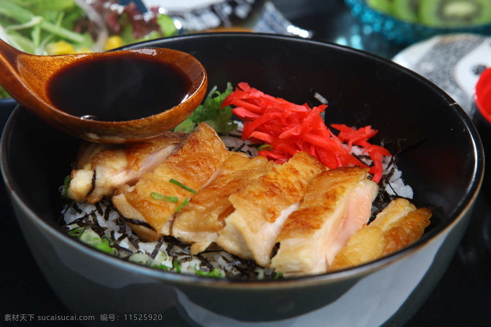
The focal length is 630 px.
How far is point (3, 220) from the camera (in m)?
0.255
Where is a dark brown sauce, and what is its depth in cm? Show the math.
Location: (118, 88)
Edge pixels: (48, 91), (189, 86)
Size in the image = sqrt((189 - 48)^2 + (91 - 86)^2) = 141 px
Real size ≈ 5.0 cm
Depth = focal length * real size / size in the image = 630 * 5.0 / 141 = 22.3 cm
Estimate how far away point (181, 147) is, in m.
0.220
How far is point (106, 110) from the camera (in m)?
0.217
